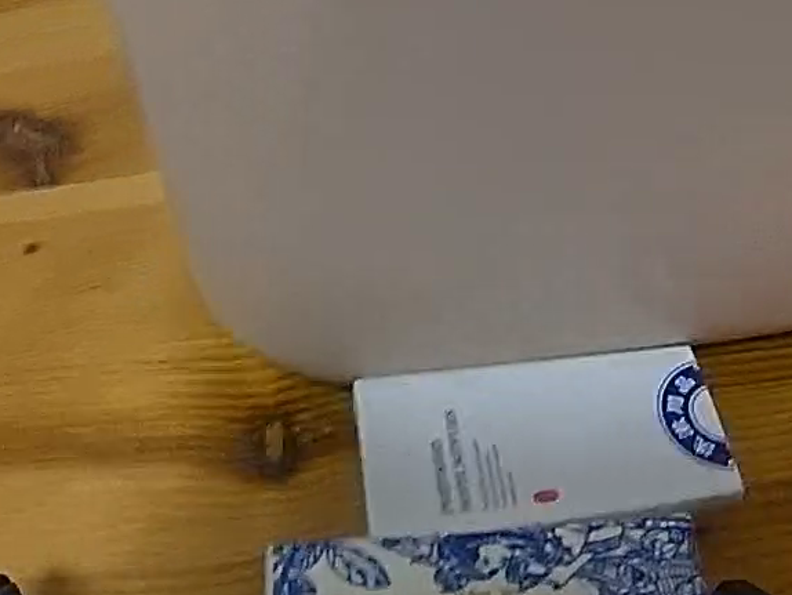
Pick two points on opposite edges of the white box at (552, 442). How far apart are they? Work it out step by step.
Physical size ≈ 6.0 cm
Opposite edges: (362, 463), (723, 424)
Size in the image = √((723 - 362)² + (463 - 424)²) = 363 px
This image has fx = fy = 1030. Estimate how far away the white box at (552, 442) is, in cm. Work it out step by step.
Distance from the camera = focal length × physical size / size in the image = 1030 × 6.0 / 363 = 17.0 cm
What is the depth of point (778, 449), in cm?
17.6
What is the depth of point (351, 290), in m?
0.15
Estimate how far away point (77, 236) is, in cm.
21.5
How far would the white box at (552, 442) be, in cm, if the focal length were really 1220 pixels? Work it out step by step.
Distance from the camera = focal length × physical size / size in the image = 1220 × 6.0 / 363 = 20.2 cm
